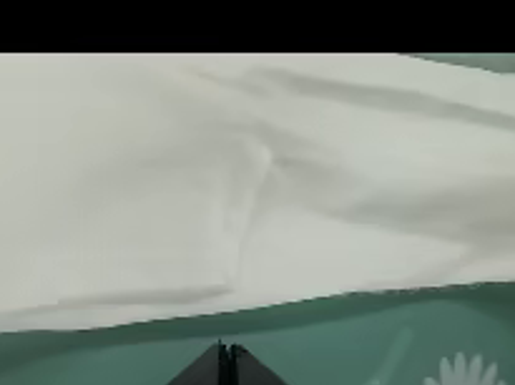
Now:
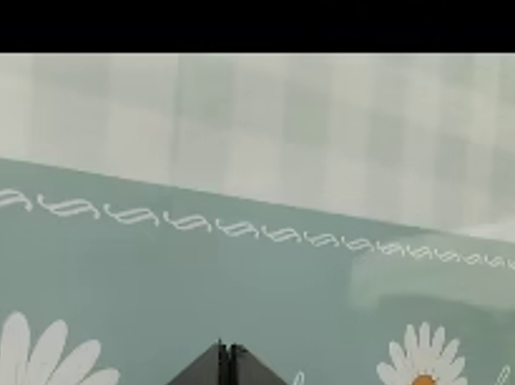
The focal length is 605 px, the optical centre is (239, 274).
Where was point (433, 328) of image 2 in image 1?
[469, 357]
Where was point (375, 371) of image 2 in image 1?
out of view
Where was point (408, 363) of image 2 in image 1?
out of view
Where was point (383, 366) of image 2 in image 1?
out of view
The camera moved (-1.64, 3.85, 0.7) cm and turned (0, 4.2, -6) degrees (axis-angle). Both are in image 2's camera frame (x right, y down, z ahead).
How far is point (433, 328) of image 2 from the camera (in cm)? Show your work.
Same point in image 1: (469, 357)
Lens distortion: small
Corrected for the turn = (469, 357) rotated by (0, -4.2, 6) degrees = (410, 376)
Disparity in y = 376 - 328 = 48 px
Pixels from centre = 376 - 274 = 102 px
Depth = (focal length * move down - pixels from centre * move ahead) / disparity = (605 * 3.85 - 102 * 0.7) / 48 = (2329.25 - 71.4) / 48 = 2257.85 / 48 = 47.0 cm
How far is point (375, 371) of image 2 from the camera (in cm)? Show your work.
Same point in image 1: out of view, so can't triangulate
Estimated depth ≈ 43.7 cm
